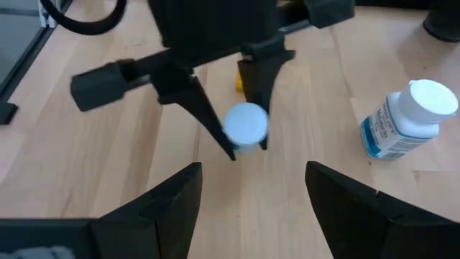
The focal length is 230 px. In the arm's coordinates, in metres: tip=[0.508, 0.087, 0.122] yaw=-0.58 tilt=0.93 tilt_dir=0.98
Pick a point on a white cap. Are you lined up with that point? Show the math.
White cap: pixel (246, 117)
Going straight down, the gripper lands at: (239, 224)
Offset right in the picture ≈ -0.001 m
Offset up in the picture ≈ 0.040 m
Picture right, in the arm's axes = (cos(yaw), sin(yaw)) = (cos(-0.58), sin(-0.58)) = (0.836, -0.548)
Picture up, in the arm's axes = (-sin(yaw), cos(yaw)) = (0.548, 0.836)
Move = offset right * picture right + offset up * picture up = -0.001 * (0.836, -0.548) + 0.040 * (0.548, 0.836) = (0.021, 0.034) m
Target = tip + move = (0.508, 0.087) + (0.021, 0.034) = (0.529, 0.121) m
Length of the move = sqrt(0.021^2 + 0.034^2) = 0.040 m
Lined up (within 0.02 m)? 0.040 >= 0.02, so no
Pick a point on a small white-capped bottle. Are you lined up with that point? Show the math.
Small white-capped bottle: pixel (401, 126)
Going straight down, the gripper lands at: (239, 224)
Offset right in the picture ≈ 0.147 m
Offset up in the picture ≈ 0.076 m
Picture right, in the arm's axes = (cos(yaw), sin(yaw)) = (cos(-0.58), sin(-0.58)) = (0.836, -0.548)
Picture up, in the arm's axes = (-sin(yaw), cos(yaw)) = (0.548, 0.836)
Move = offset right * picture right + offset up * picture up = 0.147 * (0.836, -0.548) + 0.076 * (0.548, 0.836) = (0.165, -0.017) m
Target = tip + move = (0.508, 0.087) + (0.165, -0.017) = (0.673, 0.070) m
Length of the move = sqrt(0.165^2 + (-0.017)^2) = 0.166 m
Lined up (within 0.02 m)? 0.166 >= 0.02, so no
